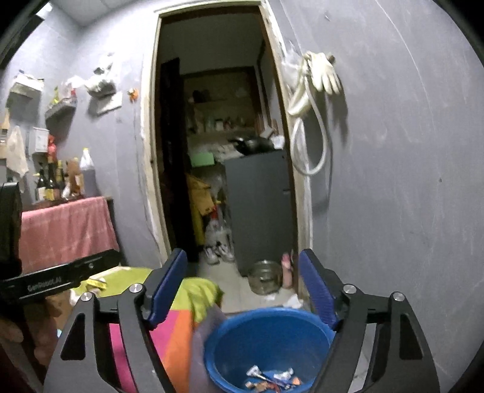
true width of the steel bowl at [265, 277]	0.22 m.
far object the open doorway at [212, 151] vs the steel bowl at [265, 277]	The open doorway.
